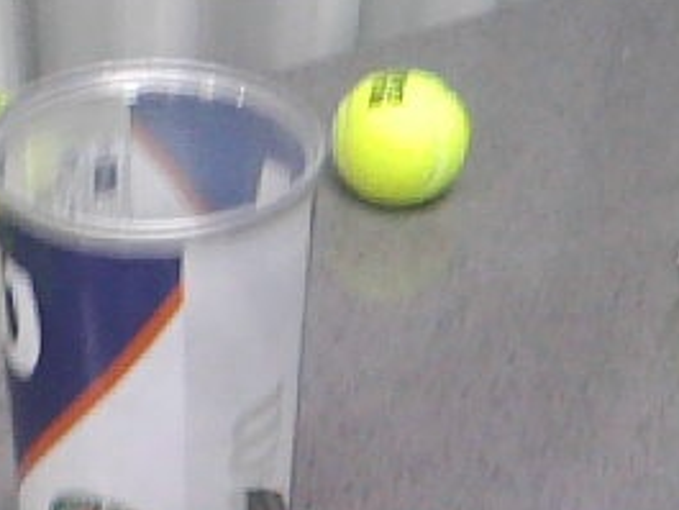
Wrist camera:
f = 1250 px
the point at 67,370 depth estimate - 26.6 cm
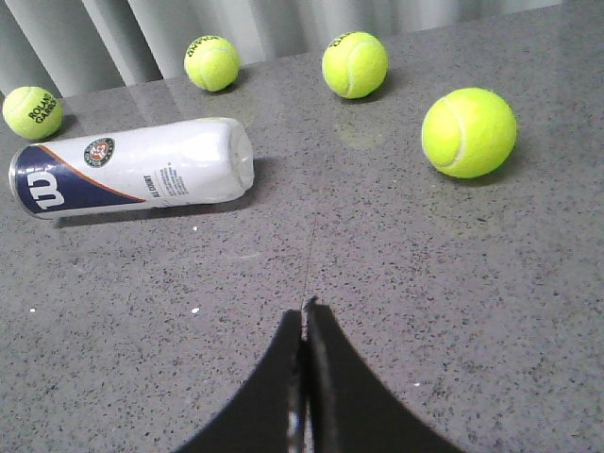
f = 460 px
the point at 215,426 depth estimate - 6.8 cm
